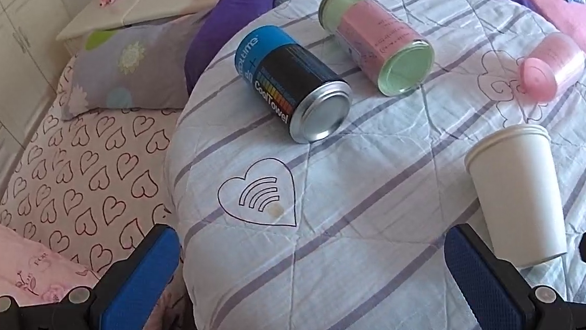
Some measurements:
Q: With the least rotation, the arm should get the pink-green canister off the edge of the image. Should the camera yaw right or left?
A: Left.
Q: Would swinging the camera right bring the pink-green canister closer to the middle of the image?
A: Yes.
